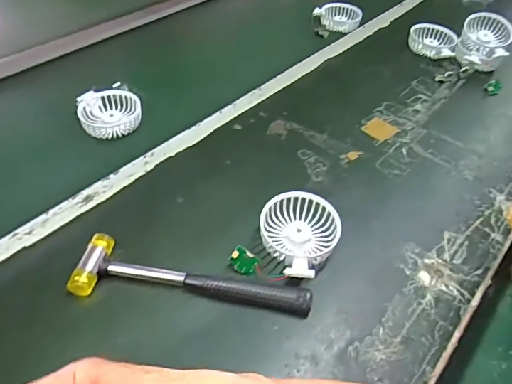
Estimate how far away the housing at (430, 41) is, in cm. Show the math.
Edges: (407, 40), (458, 40)
Physical size ≈ 10.1 cm
Size in the image = 458 - 407 = 51 px
Focal length ≈ 430 px
Depth = focal length * physical size / size in the image = 430 * 10.1 / 51 = 85.2 cm
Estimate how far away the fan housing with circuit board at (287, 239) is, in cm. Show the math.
Edges: (232, 251), (333, 250)
Physical size ≈ 11.5 cm
Size in the image = sqrt((333 - 232)^2 + (251 - 250)^2) = 101 px
Depth = focal length * physical size / size in the image = 430 * 11.5 / 101 = 49.0 cm
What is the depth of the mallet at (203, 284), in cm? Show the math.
Edges: (70, 274), (312, 297)
Physical size ≈ 24.9 cm
Size in the image = sqrt((312 - 70)^2 + (297 - 274)^2) = 243 px
Depth = focal length * physical size / size in the image = 430 * 24.9 / 243 = 44.1 cm
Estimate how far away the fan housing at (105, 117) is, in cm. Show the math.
Edges: (76, 114), (142, 114)
Physical size ≈ 10.2 cm
Size in the image = 142 - 76 = 66 px
Depth = focal length * physical size / size in the image = 430 * 10.2 / 66 = 66.5 cm
